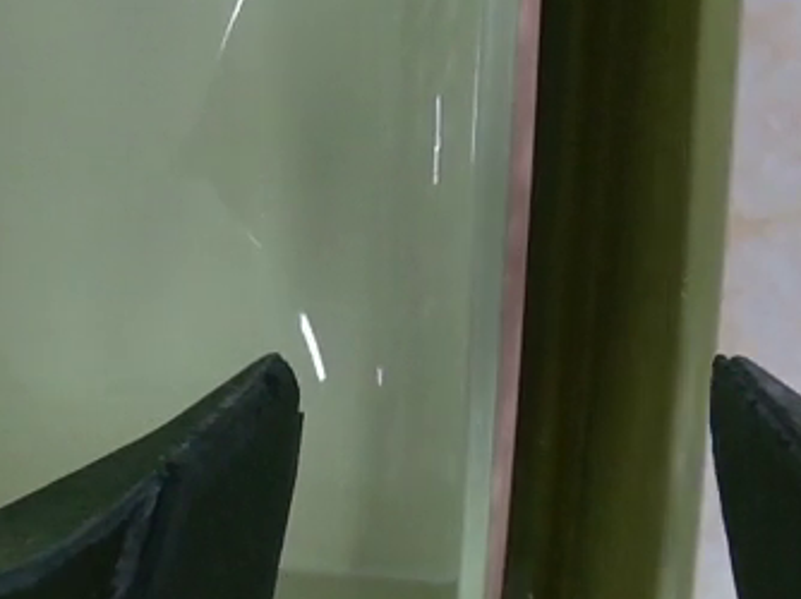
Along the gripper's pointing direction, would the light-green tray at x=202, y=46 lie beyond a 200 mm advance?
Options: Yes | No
No
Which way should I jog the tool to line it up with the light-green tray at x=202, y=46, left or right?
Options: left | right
left
